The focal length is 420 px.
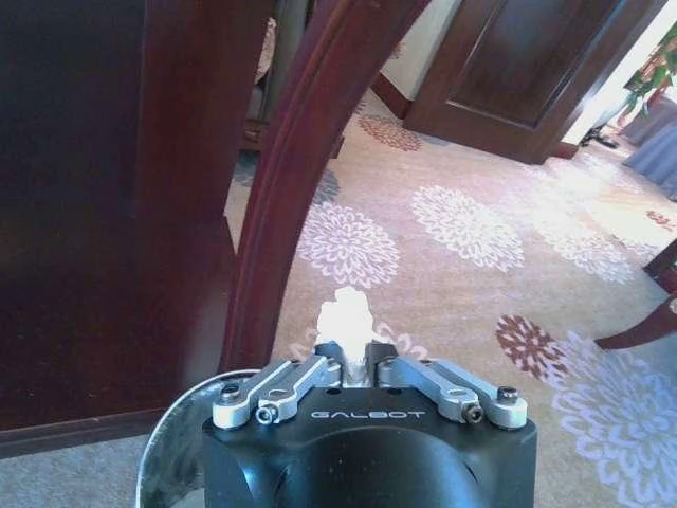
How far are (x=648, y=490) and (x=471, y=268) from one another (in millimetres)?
658

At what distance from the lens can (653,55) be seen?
8.524 ft

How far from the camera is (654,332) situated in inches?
42.85

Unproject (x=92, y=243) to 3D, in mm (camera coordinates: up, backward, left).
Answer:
(22, -740, 435)

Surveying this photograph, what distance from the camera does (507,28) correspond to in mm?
1699

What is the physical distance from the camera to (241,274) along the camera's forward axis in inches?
20.71

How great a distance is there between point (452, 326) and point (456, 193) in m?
0.731

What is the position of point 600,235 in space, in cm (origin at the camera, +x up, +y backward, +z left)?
(9.2, -183.6, -118.7)

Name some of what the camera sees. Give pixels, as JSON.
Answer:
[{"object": "small white scrap", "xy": [346, 312]}]

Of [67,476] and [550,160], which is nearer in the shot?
[67,476]

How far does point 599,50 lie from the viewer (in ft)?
5.995

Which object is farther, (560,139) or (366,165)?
(560,139)

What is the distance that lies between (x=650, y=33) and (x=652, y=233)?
0.989 meters

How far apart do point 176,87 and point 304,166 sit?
364 millimetres

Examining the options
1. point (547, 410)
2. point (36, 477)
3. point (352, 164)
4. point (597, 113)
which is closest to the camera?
point (36, 477)

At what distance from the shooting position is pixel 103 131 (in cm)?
67.6

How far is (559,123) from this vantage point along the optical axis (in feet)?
6.766

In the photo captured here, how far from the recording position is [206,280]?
2.573ft
